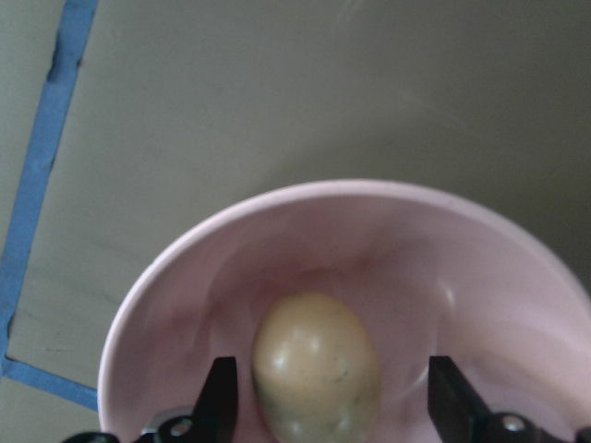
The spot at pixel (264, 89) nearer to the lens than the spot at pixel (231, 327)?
yes
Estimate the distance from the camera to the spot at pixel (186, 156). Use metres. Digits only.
0.150
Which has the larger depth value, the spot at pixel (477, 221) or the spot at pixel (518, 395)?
spot at pixel (518, 395)
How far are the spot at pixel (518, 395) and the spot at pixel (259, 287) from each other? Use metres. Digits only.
0.094
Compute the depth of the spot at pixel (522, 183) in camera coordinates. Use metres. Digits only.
0.147
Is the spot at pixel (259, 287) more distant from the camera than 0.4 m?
no
